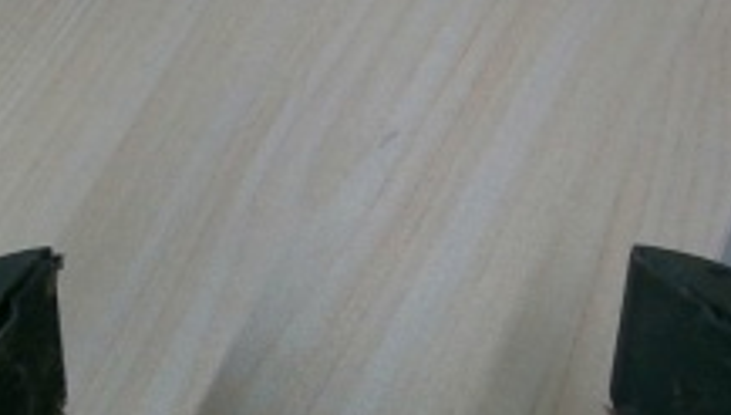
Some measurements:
The distance between the lens and the spot at (560,258) is 12.9cm.
In the real scene, the spot at (560,258) and the spot at (112,140) are separated by 9.3cm, point to point.
Comparing the spot at (308,386) and the spot at (362,52), the smaller distance from the camera belongs to the spot at (308,386).
Relative to the camera, the spot at (99,146) sits at a depth of 15.2cm.
The distance from the camera to the spot at (213,308) comes out to 13.3cm.
In this image, the depth of the spot at (705,106) is roughly 13.8cm.
A straight line from the spot at (705,106) to the spot at (213,308) would be 9.5cm long.
